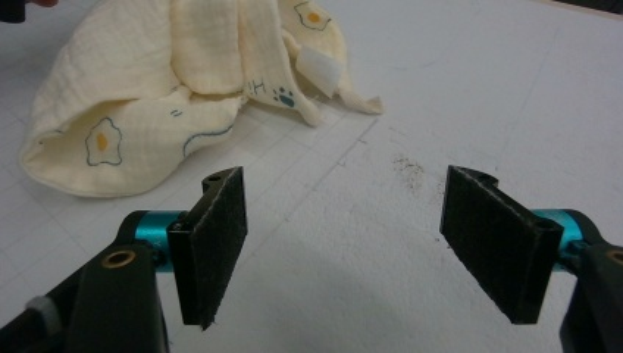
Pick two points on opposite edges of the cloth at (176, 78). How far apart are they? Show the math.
Physical size ~ 20.7 cm
Edges: (32, 127), (337, 25)
Apparent size = sqrt((337 - 32)**2 + (127 - 25)**2) = 322 px
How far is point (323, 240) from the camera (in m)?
0.153
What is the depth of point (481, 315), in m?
0.130
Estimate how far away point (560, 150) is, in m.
0.190
